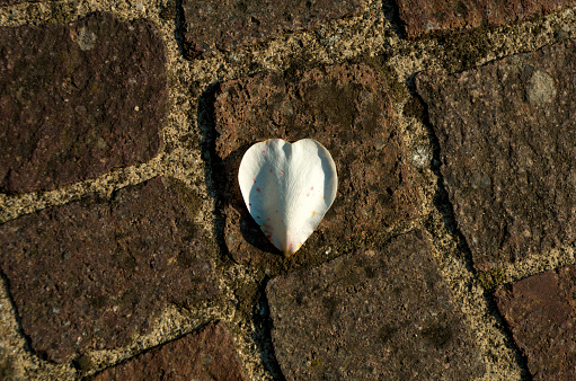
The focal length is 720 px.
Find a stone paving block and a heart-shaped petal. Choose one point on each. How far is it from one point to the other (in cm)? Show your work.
Stone paving block: pixel (322, 121), depth ≈ 32.7 cm
Heart-shaped petal: pixel (288, 188), depth ≈ 32.1 cm
Gap across the image ≈ 3.5 cm
Depth gap = 32.7 - 32.1 = 0.6 cm
Distance = √(gap across the image² + depth gap²) = √(3.5² + 0.6²) = 3.6 cm
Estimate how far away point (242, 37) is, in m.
0.33
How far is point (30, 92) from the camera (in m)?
0.32
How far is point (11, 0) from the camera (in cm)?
32.2
